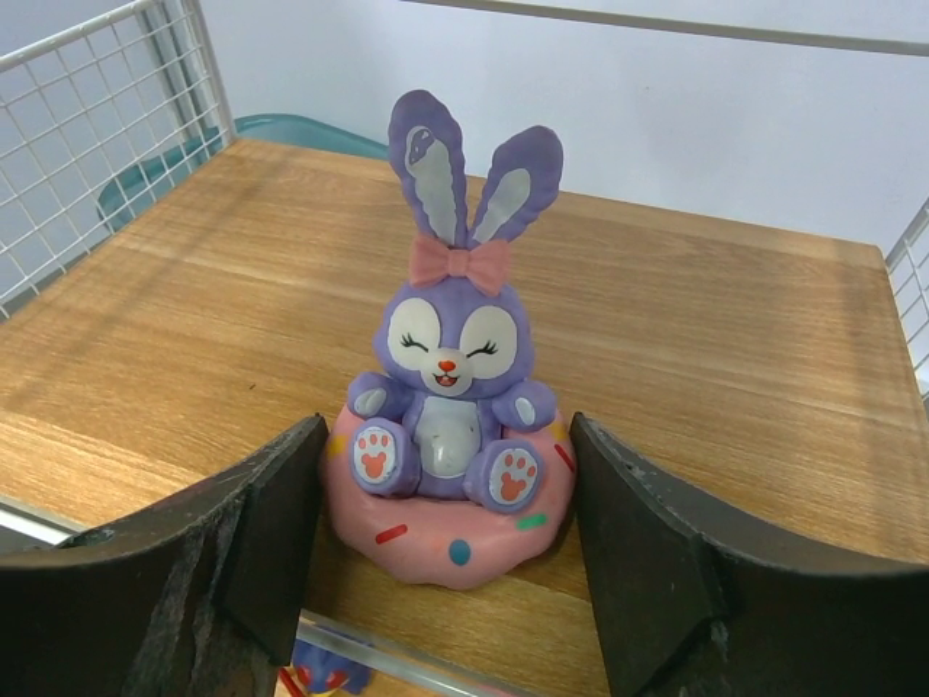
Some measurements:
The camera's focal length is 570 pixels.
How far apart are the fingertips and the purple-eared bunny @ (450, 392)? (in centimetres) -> 2.5 centimetres
